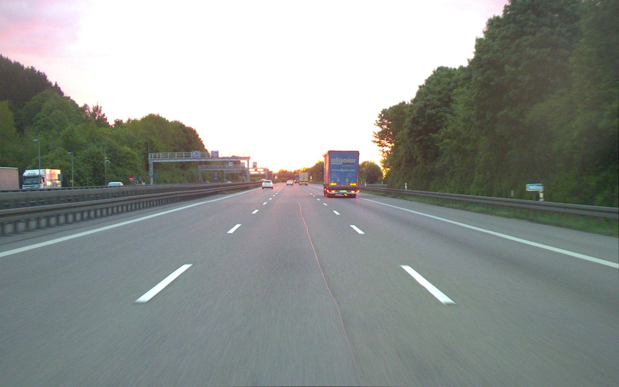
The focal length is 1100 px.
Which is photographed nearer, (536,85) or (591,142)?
(591,142)

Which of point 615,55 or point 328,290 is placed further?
point 615,55

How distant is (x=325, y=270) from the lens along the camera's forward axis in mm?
18625

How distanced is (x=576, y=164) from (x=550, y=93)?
44.4 feet

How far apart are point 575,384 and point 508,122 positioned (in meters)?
57.1

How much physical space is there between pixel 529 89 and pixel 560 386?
177 feet

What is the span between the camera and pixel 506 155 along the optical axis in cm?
7229

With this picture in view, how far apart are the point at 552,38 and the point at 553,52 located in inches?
35.5

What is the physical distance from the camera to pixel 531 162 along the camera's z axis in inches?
2423

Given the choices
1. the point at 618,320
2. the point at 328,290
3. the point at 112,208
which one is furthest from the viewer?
the point at 112,208

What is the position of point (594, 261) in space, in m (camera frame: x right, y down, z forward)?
(5.59, 1.38, 21.52)

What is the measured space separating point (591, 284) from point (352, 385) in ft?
29.7

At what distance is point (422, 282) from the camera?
16.7 metres

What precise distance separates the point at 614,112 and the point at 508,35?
14.2 m

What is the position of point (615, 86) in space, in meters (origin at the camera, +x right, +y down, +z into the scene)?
(13.84, -4.59, 49.61)

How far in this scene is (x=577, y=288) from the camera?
1597 centimetres

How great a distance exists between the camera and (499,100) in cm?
6386

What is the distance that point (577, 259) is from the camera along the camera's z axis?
2171 centimetres

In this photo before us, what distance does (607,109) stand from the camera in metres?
51.4

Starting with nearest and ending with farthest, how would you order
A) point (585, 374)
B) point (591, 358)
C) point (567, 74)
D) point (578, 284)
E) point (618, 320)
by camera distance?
point (585, 374) → point (591, 358) → point (618, 320) → point (578, 284) → point (567, 74)

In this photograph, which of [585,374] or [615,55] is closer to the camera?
[585,374]

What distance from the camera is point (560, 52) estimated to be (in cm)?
6019

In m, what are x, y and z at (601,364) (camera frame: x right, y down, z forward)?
(2.51, 1.48, 9.41)
